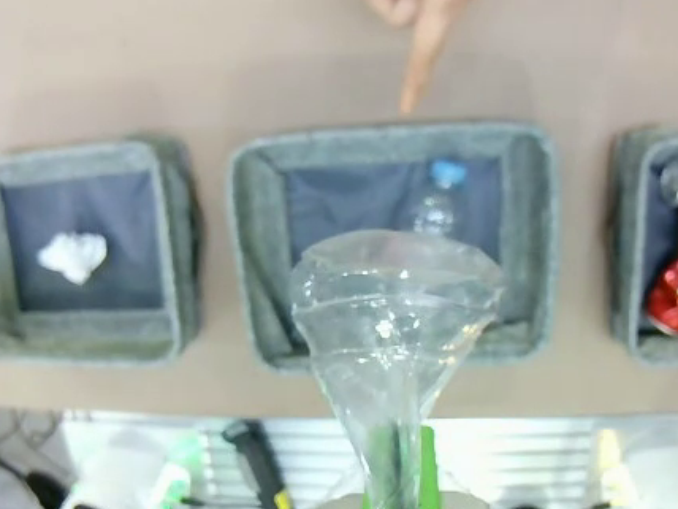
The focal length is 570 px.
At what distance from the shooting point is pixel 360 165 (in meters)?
0.564

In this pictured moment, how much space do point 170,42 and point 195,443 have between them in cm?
56.4

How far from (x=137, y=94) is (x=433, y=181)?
1.047ft

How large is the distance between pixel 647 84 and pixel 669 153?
0.242ft

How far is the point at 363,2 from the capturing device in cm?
53.1

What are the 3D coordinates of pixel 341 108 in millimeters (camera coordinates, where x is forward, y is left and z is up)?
(559, -1, 143)

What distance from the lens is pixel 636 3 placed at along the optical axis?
1.632ft

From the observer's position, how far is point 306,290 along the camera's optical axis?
0.465 feet

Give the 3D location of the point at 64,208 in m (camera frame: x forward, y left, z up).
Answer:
(0.608, 0.310, 0.058)

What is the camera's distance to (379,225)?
1.889 feet

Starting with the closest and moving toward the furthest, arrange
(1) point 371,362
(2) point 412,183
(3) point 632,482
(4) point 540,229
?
(1) point 371,362 < (4) point 540,229 < (2) point 412,183 < (3) point 632,482

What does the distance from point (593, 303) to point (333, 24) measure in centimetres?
39.0

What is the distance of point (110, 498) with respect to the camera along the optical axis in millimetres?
698

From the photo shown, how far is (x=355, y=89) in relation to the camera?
553 millimetres

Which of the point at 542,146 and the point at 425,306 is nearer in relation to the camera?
the point at 425,306

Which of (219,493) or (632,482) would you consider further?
(219,493)

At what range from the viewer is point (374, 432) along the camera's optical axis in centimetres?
11.6
